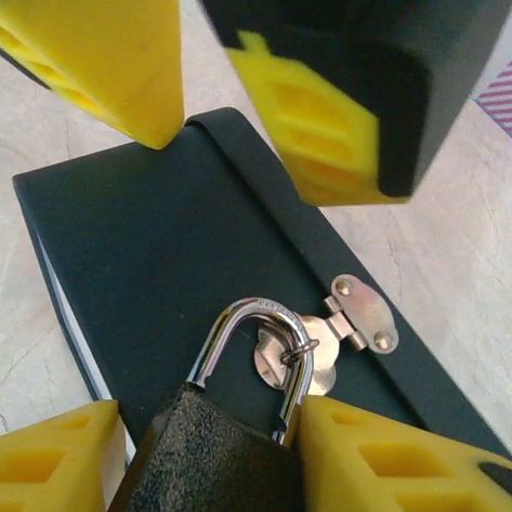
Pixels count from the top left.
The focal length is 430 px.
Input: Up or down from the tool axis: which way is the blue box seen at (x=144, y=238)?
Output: Shift up.
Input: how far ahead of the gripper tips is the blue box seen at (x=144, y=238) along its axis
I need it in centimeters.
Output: About 3.7 centimeters.
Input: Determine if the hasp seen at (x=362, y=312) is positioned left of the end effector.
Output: no
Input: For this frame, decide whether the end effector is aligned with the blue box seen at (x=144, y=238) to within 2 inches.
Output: yes
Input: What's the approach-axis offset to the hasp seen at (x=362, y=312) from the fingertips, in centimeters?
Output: Around 2.6 centimeters forward.
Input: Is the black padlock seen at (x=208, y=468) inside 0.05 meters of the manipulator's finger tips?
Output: yes
